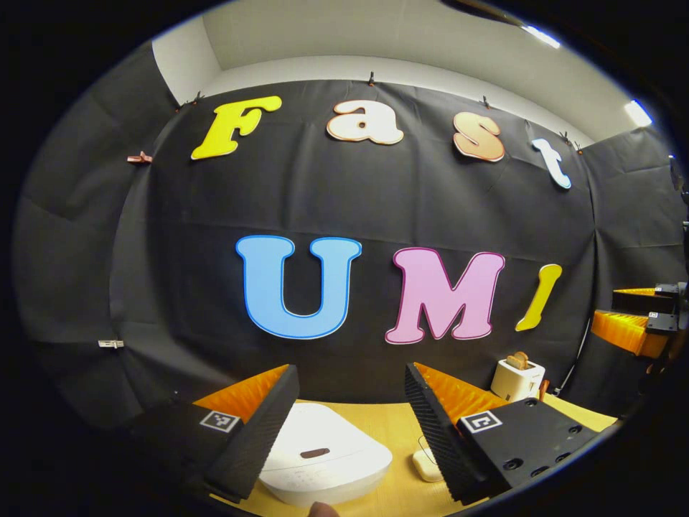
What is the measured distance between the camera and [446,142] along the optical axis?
618 mm

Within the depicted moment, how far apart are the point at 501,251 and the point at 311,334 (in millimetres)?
637

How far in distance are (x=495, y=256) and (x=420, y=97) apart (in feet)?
2.363

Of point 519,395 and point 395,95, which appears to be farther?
point 395,95

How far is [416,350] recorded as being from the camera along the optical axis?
62.5 centimetres

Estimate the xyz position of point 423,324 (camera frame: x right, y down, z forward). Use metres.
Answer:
(0.228, 0.215, 0.610)

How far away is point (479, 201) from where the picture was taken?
605mm

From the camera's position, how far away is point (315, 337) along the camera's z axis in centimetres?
59.8

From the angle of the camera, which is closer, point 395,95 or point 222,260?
point 222,260

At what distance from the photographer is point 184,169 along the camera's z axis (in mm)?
578

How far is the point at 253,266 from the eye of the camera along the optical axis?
0.583 m

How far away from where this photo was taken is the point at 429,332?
0.614m

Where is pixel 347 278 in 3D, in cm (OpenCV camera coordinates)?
(0.8, 6.1, 59.5)

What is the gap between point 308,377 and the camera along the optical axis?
63.6 cm

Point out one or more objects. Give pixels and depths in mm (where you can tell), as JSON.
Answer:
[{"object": "white rice cooker", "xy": [317, 459]}, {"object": "table", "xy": [389, 424], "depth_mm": 543}, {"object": "white toaster", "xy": [518, 377], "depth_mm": 513}]

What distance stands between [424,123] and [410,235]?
46.5 cm

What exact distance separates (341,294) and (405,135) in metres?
0.590
